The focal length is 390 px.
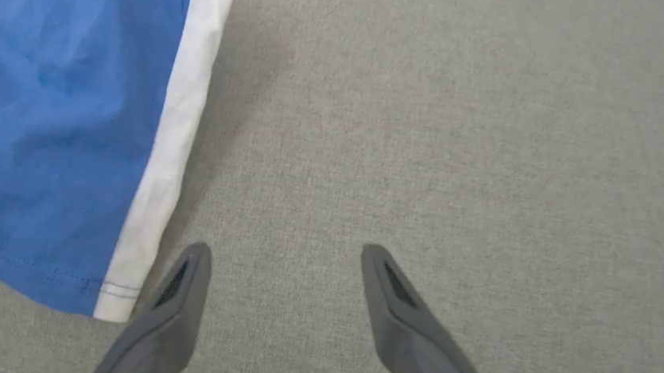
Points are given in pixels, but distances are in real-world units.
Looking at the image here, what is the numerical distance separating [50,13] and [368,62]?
176 millimetres

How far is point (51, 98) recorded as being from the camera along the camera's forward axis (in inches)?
6.59

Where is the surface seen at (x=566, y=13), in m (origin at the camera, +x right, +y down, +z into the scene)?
(0.173, -0.128, 0.312)

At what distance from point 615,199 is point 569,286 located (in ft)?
0.204

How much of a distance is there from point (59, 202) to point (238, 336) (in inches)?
4.09

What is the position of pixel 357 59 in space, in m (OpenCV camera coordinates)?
(0.015, -0.079, 0.253)

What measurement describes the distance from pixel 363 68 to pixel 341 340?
161mm

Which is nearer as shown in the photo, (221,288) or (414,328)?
(414,328)

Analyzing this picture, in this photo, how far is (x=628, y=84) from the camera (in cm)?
28.1

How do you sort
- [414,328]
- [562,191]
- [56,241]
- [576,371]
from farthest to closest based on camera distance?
[562,191], [576,371], [56,241], [414,328]

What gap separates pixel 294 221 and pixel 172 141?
0.241ft

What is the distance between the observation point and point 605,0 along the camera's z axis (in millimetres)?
332

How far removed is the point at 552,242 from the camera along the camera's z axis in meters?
0.216

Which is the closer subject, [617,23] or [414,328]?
[414,328]

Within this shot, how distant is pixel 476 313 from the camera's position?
0.199 m

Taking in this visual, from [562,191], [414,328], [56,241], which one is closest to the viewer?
[414,328]

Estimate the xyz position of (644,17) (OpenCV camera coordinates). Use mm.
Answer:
(243, -132, 329)

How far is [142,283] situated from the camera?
0.184m

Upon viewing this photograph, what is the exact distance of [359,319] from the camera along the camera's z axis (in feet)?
0.629

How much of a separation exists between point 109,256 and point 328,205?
0.366 feet

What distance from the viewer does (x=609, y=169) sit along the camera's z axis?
24.1cm

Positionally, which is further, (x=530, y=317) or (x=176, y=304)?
(x=530, y=317)

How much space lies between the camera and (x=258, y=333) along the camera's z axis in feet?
0.607
